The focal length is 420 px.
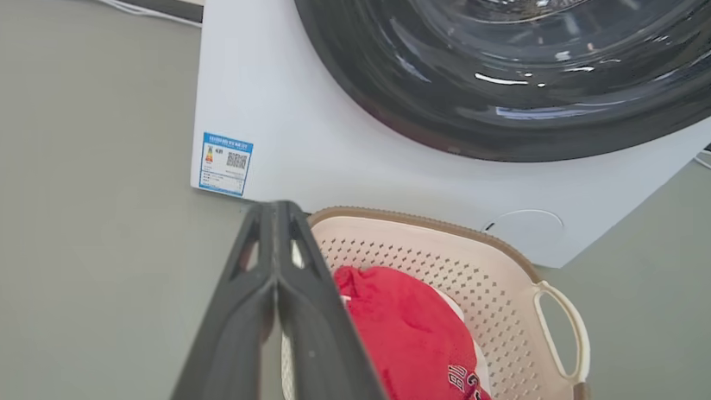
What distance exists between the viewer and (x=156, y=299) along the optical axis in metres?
0.490

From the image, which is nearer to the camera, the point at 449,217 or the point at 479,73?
the point at 479,73

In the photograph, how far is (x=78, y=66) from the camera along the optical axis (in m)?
0.689

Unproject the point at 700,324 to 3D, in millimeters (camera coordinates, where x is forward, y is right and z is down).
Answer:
(770, 549, 197)

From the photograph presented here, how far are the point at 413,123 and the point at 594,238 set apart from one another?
0.361 metres

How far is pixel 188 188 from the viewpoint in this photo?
1.982 feet

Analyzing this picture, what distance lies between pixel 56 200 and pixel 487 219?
1.973 feet

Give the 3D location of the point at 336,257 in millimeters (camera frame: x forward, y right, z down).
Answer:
(532, -24, 69)

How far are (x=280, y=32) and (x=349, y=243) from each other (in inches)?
10.19

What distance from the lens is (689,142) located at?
0.527 m

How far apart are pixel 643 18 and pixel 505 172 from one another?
0.707 ft

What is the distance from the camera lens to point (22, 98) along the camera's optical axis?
604mm

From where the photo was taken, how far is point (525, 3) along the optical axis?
1.342ft

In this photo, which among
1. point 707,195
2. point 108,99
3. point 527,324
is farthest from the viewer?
point 707,195

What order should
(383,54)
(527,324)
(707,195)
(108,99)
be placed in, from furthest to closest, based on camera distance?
1. (707,195)
2. (108,99)
3. (527,324)
4. (383,54)

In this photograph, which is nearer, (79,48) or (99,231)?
(99,231)

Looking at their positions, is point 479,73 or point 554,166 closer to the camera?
point 479,73

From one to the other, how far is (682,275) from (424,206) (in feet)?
1.812

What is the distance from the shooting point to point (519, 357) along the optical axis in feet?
1.658

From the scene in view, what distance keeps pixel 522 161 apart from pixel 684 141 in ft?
0.642

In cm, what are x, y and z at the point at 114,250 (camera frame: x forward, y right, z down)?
(50.8, -31.2, 6.8)

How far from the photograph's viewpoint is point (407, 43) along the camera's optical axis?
0.411m

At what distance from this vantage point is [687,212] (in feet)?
3.236
